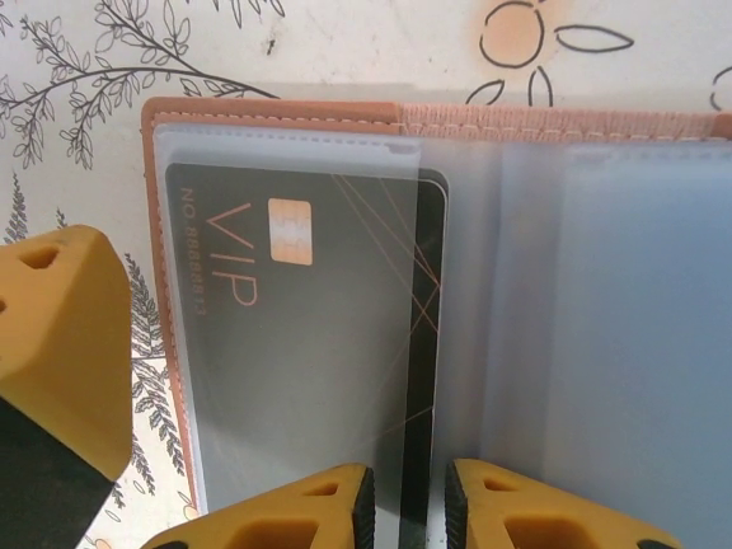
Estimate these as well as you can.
sideways move needed to align with the dark VIP card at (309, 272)? In mm, please.
=> Left 19 millimetres.
Please give the three-axis offset from the jaws to the card holder at (616, 299). In mm, please.
=> Right 30 millimetres, up 40 millimetres, back 2 millimetres.
Along the viewing direction, how far away is the dark VIP card? In mm, please.
=> 93 millimetres.
